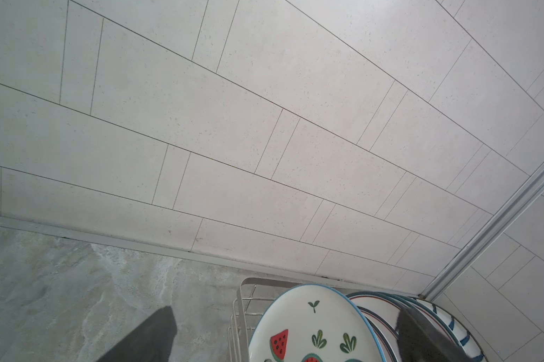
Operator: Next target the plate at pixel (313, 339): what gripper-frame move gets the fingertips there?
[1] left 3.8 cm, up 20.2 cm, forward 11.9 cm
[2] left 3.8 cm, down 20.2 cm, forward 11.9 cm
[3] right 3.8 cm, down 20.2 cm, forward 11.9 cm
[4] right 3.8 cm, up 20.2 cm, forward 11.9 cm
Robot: 3
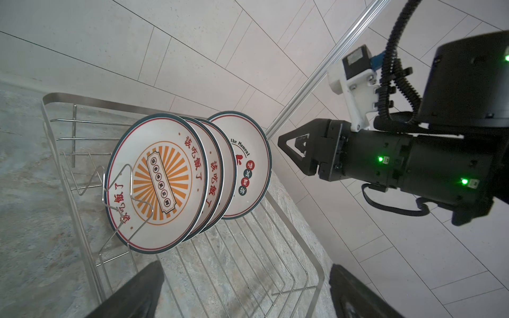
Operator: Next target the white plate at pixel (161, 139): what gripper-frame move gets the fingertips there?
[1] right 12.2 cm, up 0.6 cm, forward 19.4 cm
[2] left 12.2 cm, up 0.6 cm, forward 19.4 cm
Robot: 2
